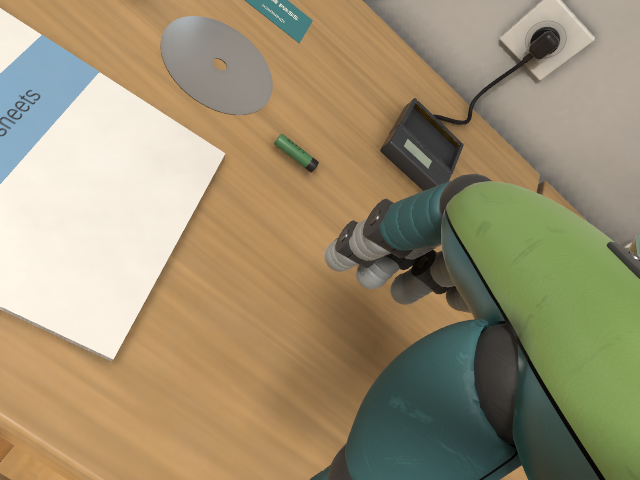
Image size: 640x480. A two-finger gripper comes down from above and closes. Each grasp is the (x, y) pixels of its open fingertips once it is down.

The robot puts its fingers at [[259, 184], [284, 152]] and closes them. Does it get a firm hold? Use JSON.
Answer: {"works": false, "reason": "finger_hits_object"}

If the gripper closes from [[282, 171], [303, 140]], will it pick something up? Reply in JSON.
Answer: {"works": true}

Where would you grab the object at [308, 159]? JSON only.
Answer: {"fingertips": [[285, 176], [302, 136]]}

